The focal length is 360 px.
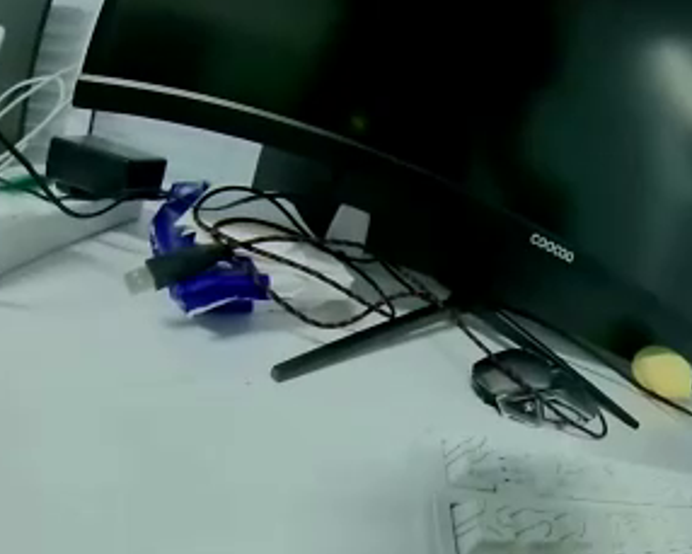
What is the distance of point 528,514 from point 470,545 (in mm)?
23

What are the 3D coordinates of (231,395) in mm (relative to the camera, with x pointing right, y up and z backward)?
(-58, -54, -182)

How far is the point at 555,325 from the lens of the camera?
0.410m

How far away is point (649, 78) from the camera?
0.203m

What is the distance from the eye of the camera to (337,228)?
0.397 metres

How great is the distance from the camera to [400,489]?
0.146 meters

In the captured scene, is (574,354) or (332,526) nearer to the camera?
(332,526)

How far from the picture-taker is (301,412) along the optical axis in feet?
0.595

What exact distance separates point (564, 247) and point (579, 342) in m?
0.222

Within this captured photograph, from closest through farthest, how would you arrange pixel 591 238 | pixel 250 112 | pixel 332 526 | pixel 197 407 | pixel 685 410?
pixel 332 526 < pixel 197 407 < pixel 250 112 < pixel 591 238 < pixel 685 410

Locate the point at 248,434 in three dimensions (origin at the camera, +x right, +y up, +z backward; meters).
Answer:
(-0.047, -0.066, -0.162)

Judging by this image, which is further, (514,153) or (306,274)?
(306,274)

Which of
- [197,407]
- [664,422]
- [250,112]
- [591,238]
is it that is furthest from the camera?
[664,422]

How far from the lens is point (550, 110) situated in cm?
21.5

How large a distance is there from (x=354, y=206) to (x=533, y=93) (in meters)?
0.211

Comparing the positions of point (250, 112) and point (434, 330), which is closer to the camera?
point (250, 112)

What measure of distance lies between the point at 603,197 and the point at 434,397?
19.5 cm

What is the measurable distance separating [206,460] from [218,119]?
168 millimetres

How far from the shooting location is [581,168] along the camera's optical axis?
228mm

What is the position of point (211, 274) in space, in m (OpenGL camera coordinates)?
(-0.074, 0.003, -0.219)

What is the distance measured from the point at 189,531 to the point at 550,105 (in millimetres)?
287

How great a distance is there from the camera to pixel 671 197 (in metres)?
0.233

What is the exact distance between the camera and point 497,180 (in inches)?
9.08
